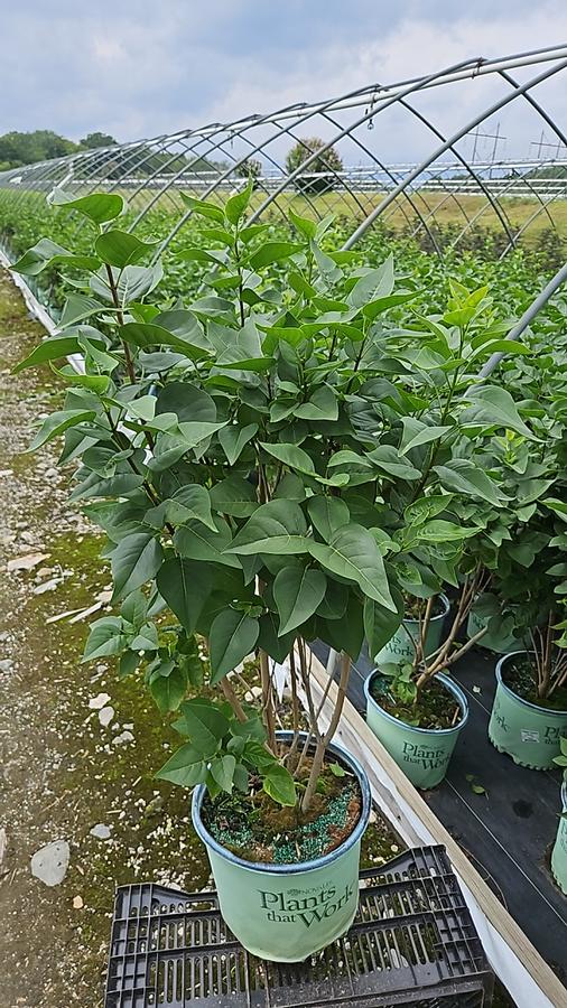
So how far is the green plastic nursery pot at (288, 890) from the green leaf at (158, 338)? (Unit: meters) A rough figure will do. Just about 0.9m.
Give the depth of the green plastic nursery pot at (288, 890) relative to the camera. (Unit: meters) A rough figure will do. Around 1.4m.
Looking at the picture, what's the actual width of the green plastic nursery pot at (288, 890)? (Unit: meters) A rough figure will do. It measures about 0.3m.
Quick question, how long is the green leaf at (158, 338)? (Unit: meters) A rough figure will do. close to 0.1m
